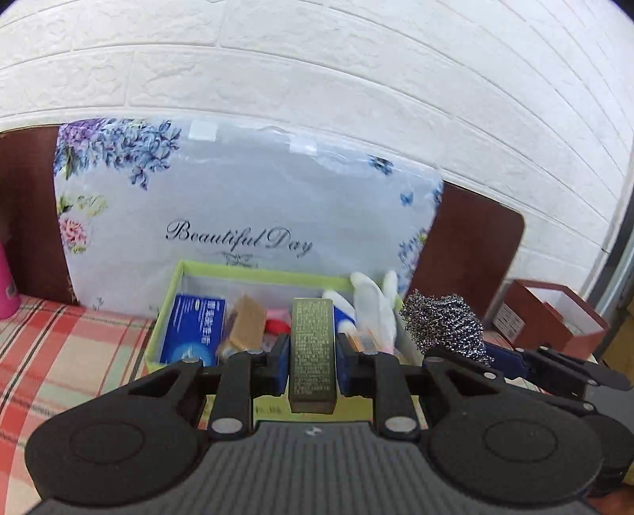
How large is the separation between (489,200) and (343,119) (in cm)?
24.5

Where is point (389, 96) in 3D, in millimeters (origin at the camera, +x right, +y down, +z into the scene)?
(91, -204, 298)

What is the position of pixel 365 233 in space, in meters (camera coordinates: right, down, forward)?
(0.065, -0.042, 0.357)

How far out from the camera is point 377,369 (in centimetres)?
9.1

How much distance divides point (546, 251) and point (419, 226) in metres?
0.377

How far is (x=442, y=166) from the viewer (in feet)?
1.166

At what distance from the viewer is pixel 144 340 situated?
31.9 centimetres

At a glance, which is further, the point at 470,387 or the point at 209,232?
the point at 209,232

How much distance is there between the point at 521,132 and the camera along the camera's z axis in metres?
0.341

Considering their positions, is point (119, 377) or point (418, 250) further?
point (418, 250)

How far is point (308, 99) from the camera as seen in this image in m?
0.288

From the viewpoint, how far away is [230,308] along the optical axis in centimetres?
36.7

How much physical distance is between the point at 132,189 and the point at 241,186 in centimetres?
12.5

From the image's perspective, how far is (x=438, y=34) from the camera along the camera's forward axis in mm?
257

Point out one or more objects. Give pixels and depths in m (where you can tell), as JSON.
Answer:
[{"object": "bin", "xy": [254, 274], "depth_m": 0.353}, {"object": "cloth", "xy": [60, 349]}, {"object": "pale grey-blue package", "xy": [246, 198], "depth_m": 0.308}]

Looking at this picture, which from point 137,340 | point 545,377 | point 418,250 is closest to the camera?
point 545,377

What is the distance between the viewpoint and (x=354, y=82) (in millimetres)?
285

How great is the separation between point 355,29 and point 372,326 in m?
0.341
